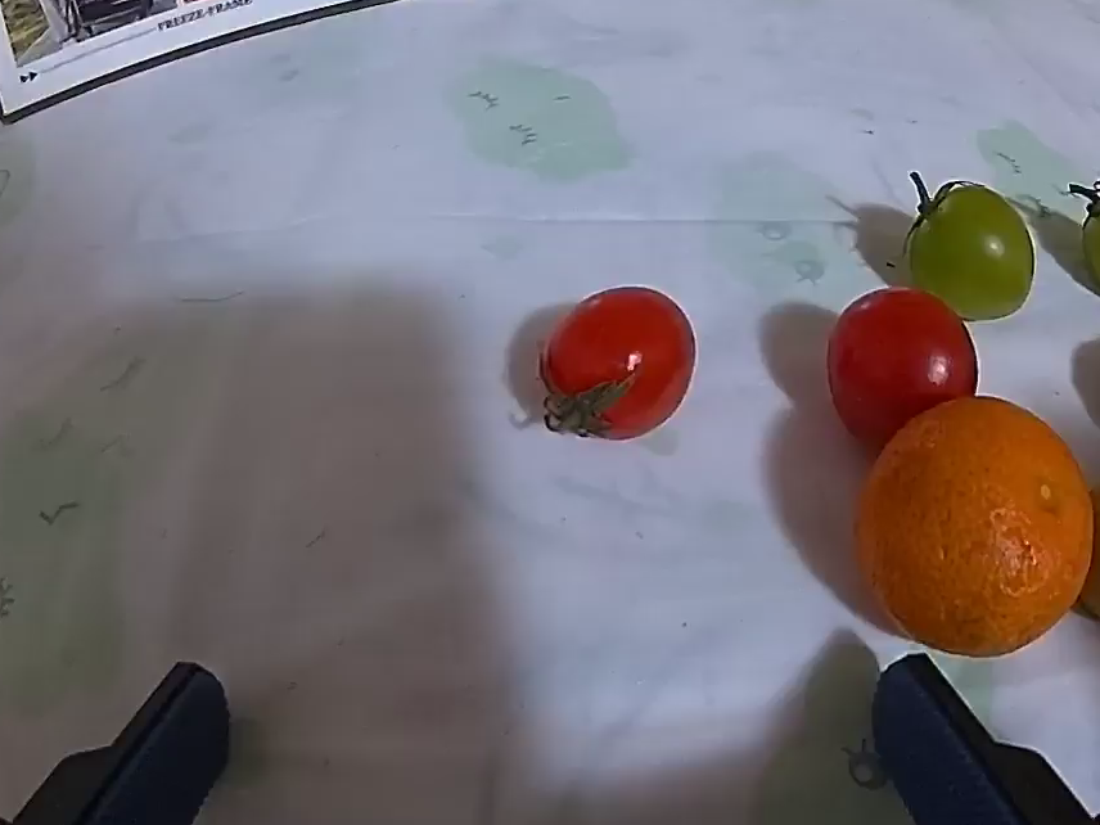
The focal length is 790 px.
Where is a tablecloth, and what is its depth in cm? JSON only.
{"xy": [300, 393], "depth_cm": 14.5}
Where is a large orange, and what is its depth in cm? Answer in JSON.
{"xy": [974, 522], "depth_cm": 9.6}
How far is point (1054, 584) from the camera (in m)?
0.09
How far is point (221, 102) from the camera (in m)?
0.22
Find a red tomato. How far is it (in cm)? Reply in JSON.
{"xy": [620, 363], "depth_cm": 12.3}
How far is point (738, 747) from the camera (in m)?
0.11
